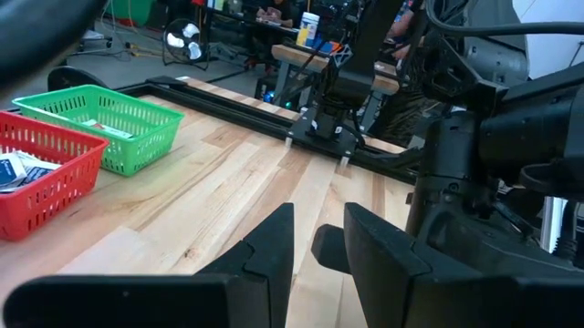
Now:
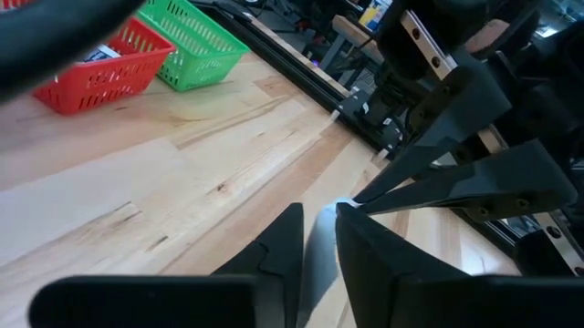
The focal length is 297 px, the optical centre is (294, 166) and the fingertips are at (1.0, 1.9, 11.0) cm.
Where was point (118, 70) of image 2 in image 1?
[62, 179]
